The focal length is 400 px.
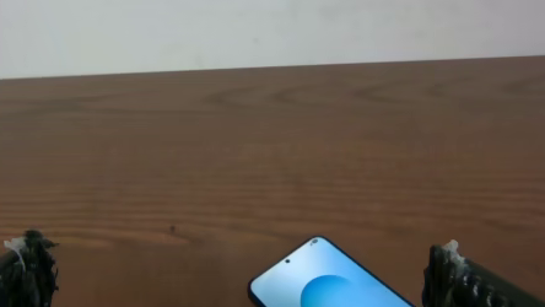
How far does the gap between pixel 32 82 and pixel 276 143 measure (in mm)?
401

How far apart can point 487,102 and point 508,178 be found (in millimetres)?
157

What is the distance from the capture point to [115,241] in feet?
1.045

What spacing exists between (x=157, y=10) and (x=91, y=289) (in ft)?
1.313

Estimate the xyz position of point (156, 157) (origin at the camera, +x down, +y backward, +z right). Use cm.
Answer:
(0.4, -41.2, -12.2)

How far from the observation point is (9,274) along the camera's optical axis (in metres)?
0.080

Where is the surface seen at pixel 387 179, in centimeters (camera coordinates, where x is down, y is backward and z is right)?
(2.4, -38.5, 10.6)

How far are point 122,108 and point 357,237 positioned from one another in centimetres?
33.9

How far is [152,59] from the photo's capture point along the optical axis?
0.584 m

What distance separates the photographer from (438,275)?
0.323 feet

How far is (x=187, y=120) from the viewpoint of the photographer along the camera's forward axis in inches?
18.65

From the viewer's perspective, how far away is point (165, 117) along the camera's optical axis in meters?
0.482

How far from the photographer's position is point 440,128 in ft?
1.510

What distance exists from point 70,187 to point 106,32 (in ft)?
0.920

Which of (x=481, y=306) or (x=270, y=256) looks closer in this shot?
(x=481, y=306)

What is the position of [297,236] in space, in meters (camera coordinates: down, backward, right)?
(0.066, -0.325, 0.019)

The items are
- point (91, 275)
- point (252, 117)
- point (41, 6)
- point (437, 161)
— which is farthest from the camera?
point (41, 6)

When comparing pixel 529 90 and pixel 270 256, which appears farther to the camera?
pixel 529 90

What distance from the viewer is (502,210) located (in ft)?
1.157

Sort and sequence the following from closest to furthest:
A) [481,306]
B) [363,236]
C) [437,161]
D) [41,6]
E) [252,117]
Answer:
[481,306] < [363,236] < [437,161] < [252,117] < [41,6]

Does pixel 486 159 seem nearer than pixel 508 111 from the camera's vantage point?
Yes

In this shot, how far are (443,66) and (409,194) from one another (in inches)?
12.27

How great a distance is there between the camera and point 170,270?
11.65 inches
